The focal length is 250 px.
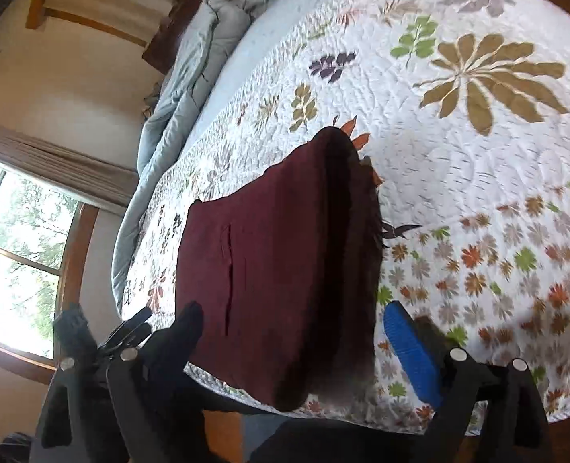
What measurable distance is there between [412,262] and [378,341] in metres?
0.055

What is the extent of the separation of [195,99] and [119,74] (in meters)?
1.642

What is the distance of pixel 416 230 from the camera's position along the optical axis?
13.6cm

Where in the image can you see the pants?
(276, 265)

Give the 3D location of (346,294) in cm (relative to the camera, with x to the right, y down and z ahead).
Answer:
(3.8, 3.9, 14.6)

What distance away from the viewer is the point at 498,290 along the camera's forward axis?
86mm

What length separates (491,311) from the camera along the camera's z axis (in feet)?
0.283

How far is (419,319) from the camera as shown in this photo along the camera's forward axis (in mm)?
118

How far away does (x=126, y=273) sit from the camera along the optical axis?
105.2cm

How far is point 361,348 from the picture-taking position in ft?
0.483

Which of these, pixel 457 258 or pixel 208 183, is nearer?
pixel 457 258

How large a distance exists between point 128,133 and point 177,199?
1717mm

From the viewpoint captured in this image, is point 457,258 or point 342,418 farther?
point 342,418

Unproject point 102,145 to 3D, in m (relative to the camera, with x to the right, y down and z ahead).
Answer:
(-1.579, -0.756, 1.611)

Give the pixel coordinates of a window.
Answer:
[15, 257]

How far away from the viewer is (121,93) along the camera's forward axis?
181.7 cm

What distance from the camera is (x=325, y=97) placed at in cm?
27.0

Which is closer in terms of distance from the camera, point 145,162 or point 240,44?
point 240,44
